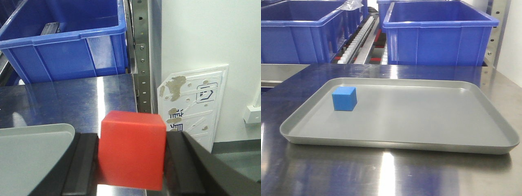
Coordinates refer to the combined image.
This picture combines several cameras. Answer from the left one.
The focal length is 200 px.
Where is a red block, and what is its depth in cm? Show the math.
Location: (133, 143)
Edge pixels: (128, 187), (134, 112)
Size in pixels = √((134 − 128)² + (187 − 112)²) = 75 px
Physical size ≈ 3.8 cm
Distance from the camera = focal length × physical size / size in pixels = 200 × 3.8 / 75 = 10.1 cm
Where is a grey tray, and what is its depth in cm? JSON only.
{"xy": [33, 151], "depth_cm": 37.5}
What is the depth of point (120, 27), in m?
0.498
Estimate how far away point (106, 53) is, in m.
0.554
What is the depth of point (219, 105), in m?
1.011
